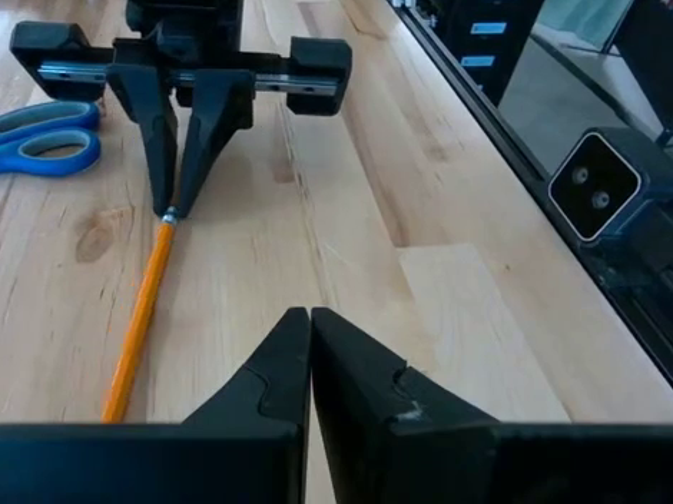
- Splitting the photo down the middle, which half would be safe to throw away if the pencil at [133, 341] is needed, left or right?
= right
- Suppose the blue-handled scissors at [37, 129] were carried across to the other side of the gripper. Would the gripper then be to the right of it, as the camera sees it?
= no
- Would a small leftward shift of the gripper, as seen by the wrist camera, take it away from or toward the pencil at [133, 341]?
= toward
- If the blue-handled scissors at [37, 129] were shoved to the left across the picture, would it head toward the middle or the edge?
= the edge
